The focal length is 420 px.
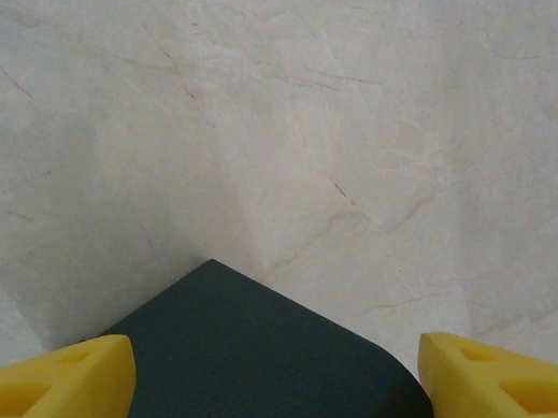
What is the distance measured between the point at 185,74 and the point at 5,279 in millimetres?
107

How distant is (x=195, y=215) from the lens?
0.188 meters

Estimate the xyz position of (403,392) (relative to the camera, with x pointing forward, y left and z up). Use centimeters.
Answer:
(9.2, -2.7, -4.0)

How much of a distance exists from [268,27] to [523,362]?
6.60 inches

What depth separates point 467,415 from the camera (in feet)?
0.242

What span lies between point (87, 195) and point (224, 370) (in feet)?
0.313

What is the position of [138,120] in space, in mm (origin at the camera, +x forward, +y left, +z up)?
(171, 58, 36)

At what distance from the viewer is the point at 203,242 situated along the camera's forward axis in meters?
0.192

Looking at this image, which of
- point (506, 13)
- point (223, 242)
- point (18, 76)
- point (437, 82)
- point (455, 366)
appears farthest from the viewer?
point (506, 13)

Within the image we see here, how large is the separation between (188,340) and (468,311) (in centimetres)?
22.2

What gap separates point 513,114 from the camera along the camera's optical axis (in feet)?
0.928

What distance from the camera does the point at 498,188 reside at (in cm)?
28.5

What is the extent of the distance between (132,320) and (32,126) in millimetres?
82

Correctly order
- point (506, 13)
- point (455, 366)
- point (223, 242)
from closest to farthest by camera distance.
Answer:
1. point (455, 366)
2. point (223, 242)
3. point (506, 13)

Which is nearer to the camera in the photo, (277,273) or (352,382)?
(352,382)

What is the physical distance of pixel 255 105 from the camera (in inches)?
7.66

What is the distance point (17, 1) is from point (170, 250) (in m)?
0.111

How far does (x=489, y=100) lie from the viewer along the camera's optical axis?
27.0 centimetres

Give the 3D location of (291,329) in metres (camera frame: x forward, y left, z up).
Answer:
(0.124, -0.004, -0.035)

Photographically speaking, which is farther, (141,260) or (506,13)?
(506,13)

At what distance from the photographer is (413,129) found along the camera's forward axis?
0.242 meters

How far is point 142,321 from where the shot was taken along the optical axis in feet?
0.505

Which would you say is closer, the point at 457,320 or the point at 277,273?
the point at 277,273
